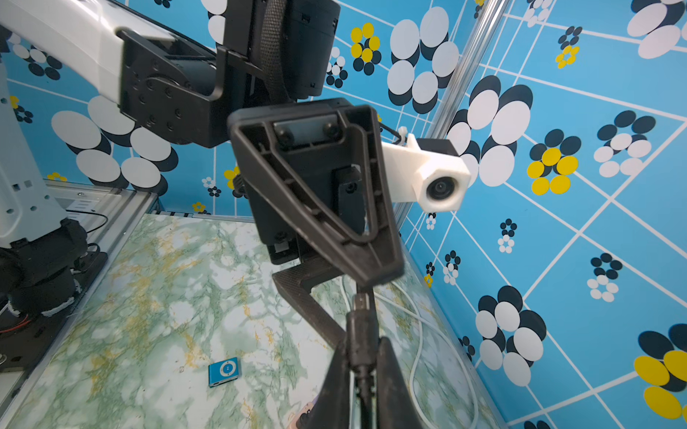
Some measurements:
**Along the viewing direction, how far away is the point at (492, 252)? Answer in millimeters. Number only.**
557

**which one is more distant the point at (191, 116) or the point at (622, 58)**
point at (622, 58)

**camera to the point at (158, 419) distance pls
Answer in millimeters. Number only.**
344

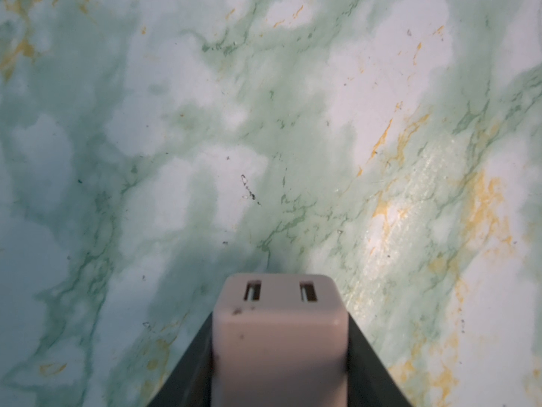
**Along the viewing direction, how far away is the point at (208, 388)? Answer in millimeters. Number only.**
80

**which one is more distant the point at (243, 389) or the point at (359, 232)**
point at (359, 232)

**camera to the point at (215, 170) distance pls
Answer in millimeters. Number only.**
114

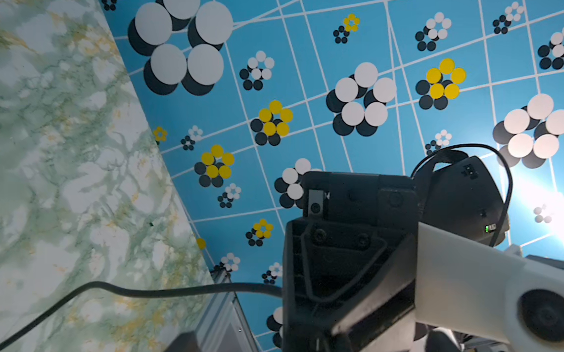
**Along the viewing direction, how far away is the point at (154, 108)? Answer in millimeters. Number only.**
748

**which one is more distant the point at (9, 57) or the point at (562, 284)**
point at (9, 57)

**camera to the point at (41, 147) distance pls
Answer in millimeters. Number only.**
468

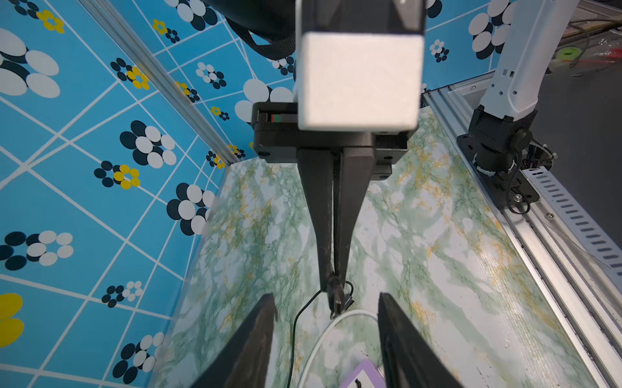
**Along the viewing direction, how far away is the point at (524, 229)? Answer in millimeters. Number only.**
384

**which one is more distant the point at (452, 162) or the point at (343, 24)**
point at (452, 162)

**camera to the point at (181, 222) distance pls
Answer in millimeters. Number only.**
613

